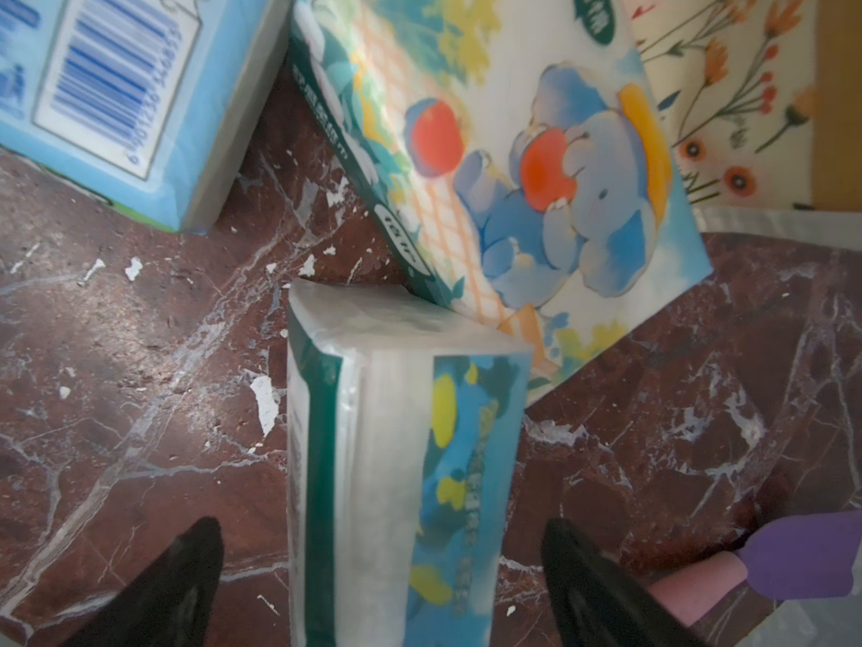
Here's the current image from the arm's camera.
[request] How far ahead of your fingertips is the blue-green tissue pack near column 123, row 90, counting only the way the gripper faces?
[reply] 3.4 centimeters
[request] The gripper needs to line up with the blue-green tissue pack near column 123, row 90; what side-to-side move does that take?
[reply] 5.9 centimeters to the left
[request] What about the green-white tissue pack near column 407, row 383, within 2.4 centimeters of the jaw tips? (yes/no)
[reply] no
